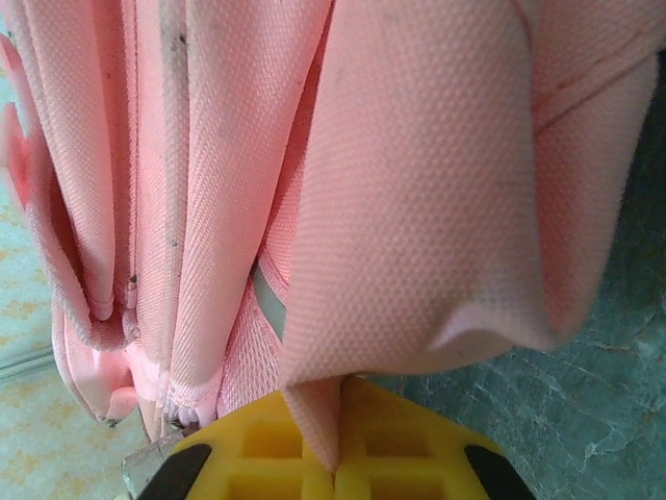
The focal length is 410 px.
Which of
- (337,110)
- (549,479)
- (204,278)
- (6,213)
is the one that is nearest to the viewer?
(337,110)

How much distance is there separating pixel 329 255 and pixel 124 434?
0.877 metres

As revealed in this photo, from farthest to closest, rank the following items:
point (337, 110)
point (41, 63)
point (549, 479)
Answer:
point (549, 479) → point (41, 63) → point (337, 110)

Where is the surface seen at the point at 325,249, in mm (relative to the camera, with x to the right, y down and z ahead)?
(-2, 0, 62)

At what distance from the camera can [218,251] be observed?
0.105m

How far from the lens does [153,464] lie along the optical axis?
0.154 m

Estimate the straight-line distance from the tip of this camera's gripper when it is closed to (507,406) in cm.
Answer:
9.4

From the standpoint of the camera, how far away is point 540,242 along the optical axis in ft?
0.219

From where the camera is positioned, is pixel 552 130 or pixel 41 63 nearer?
pixel 552 130

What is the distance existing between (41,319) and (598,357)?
90.0 centimetres

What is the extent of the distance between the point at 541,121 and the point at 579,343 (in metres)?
0.089

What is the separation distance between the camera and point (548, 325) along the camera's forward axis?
0.209 ft

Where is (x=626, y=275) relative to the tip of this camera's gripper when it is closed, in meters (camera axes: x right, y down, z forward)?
(0.077, -0.027, 0.014)

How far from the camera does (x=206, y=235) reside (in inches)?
4.01

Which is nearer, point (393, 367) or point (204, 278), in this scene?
point (393, 367)

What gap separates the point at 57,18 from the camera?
0.080 meters

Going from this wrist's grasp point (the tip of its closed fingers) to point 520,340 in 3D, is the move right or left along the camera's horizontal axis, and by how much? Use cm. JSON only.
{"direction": "right", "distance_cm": 2.8}

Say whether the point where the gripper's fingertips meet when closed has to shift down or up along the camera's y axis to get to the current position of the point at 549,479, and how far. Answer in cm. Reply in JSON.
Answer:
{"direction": "down", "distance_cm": 5.0}

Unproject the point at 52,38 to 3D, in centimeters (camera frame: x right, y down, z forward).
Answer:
(-5.7, -4.2, 8.1)

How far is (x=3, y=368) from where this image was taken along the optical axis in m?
0.771

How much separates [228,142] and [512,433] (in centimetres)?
14.9

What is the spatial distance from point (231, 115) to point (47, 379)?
942 millimetres

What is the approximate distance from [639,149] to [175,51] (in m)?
0.108

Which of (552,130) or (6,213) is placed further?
(6,213)

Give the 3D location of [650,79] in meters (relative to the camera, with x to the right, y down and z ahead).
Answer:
(0.048, -0.026, 0.062)

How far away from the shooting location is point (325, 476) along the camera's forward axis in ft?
0.186

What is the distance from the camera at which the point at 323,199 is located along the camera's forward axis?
63mm
